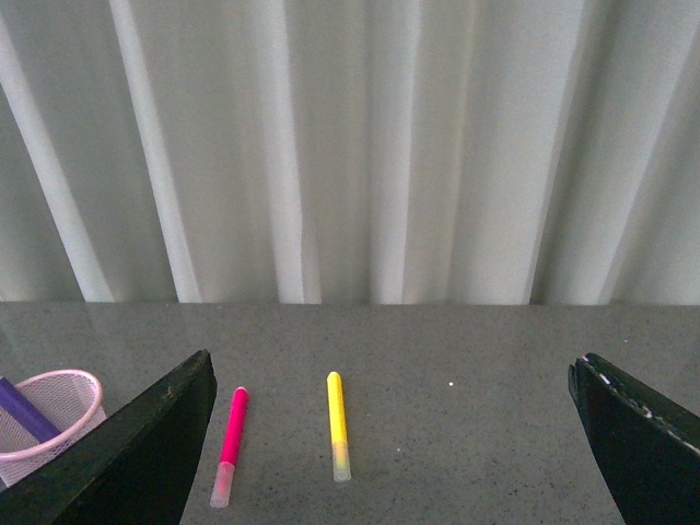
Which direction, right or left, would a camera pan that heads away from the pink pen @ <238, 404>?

Right

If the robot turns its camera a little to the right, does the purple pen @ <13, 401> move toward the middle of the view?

No

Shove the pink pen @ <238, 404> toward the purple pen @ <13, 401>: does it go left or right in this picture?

Left

